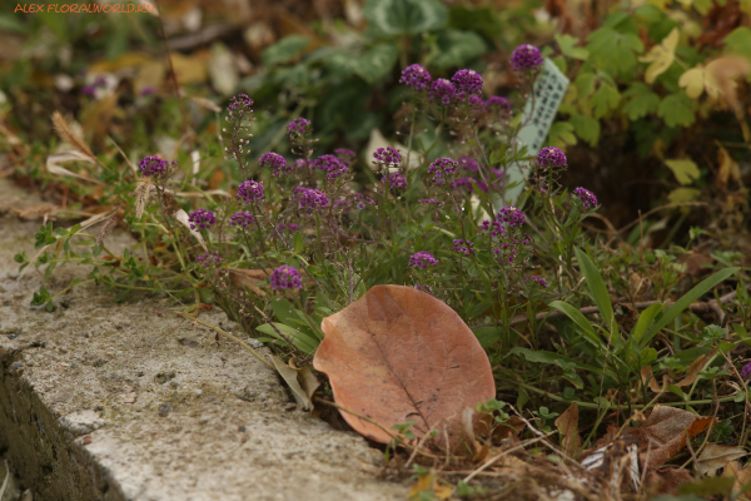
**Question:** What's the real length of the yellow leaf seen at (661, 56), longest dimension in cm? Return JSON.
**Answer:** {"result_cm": 4.3}

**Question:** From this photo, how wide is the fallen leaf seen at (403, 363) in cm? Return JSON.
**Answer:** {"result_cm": 7.9}

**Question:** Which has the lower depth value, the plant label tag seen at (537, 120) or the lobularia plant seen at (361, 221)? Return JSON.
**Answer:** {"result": "lobularia plant"}

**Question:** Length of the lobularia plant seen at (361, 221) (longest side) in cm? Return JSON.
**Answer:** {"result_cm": 33.1}

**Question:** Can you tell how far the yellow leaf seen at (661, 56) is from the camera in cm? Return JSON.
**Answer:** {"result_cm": 70.2}

